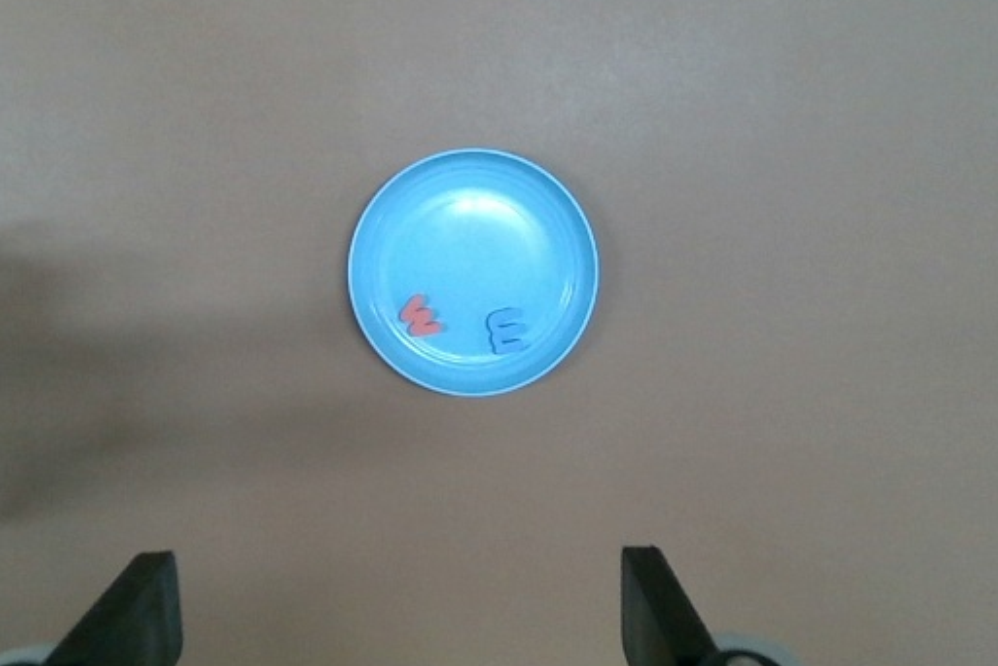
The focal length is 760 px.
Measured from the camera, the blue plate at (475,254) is 61.3 cm away.
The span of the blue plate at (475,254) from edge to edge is 19.8 cm.
